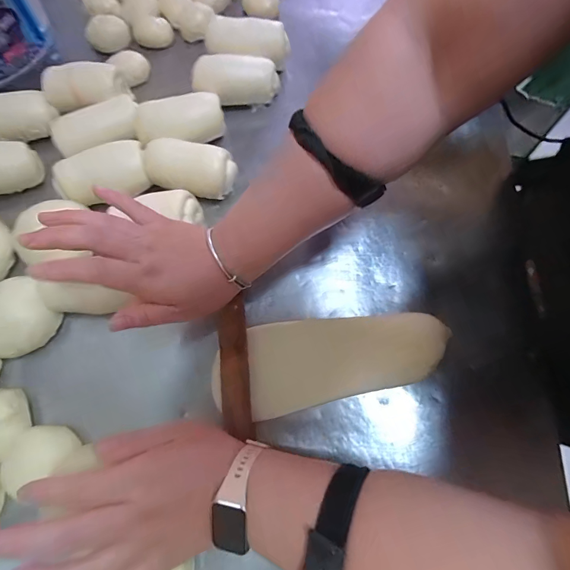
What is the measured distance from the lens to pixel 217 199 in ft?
1.27

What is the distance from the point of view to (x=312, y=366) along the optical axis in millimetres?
333

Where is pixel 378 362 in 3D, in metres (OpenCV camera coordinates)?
(0.088, 0.073, 0.328)

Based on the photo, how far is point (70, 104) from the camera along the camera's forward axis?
0.42 m

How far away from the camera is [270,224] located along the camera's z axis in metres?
0.28

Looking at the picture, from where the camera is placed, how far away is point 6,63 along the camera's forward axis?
43.9 centimetres

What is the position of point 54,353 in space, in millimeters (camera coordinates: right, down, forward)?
(-230, 68, 349)

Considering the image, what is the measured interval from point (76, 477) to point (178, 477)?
6.3 centimetres

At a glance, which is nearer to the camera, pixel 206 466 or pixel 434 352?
pixel 206 466

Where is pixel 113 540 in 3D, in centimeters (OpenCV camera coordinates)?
(-10.6, 15.7, 21.5)

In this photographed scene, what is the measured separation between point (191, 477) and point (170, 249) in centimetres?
16.6

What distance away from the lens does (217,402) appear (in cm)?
32.3

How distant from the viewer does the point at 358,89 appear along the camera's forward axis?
0.23 metres

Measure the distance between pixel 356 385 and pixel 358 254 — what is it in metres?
0.14

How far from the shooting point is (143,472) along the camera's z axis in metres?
0.23

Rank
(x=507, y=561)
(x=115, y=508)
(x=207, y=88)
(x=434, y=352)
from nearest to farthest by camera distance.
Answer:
(x=507, y=561) < (x=115, y=508) < (x=434, y=352) < (x=207, y=88)

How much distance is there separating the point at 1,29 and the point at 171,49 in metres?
0.19

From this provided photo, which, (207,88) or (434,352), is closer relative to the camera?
(434,352)

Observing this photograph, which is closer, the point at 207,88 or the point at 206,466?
the point at 206,466

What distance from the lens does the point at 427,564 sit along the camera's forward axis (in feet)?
0.55

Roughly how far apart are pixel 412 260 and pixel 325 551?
0.903 feet

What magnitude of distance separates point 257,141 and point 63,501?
0.38 metres

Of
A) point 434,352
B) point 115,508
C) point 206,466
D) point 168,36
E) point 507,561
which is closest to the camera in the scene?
point 507,561
